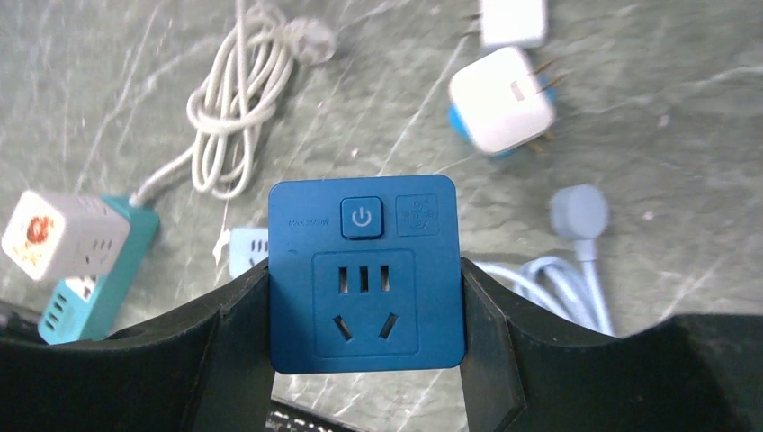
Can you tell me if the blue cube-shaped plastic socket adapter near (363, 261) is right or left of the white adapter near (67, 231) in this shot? right
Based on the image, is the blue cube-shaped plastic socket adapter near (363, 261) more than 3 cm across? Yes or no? yes
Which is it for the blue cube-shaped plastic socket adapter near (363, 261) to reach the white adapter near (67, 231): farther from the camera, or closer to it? farther
